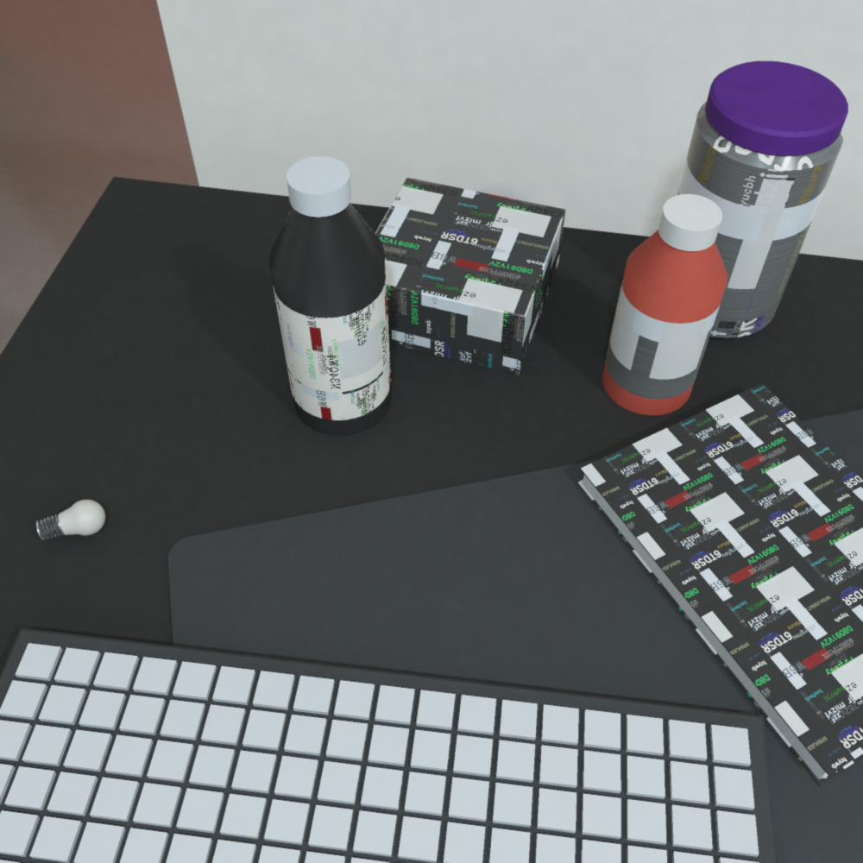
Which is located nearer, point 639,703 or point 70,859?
point 70,859

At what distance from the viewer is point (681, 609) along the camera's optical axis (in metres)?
0.478

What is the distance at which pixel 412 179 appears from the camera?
0.625 m

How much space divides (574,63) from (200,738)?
58.3 cm

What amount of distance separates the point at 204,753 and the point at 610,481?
25.0cm

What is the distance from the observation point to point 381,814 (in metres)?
0.399

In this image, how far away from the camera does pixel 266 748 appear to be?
0.419 metres

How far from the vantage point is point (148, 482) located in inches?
20.94

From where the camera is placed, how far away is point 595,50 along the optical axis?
0.736 m

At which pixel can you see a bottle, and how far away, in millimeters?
[331,303], 470 millimeters

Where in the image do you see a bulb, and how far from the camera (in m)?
(73, 520), 0.496 m

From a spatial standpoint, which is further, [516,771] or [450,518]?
[450,518]

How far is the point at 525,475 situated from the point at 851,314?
0.855 ft

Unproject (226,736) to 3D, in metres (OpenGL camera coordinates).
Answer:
(-0.092, -0.137, -0.420)

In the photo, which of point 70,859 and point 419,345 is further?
point 419,345

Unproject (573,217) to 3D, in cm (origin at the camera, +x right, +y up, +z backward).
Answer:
(13.1, 19.8, -86.2)

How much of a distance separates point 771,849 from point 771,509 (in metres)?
0.176

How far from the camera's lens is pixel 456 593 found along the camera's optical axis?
19.10 inches

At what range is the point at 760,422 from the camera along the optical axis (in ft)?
1.768
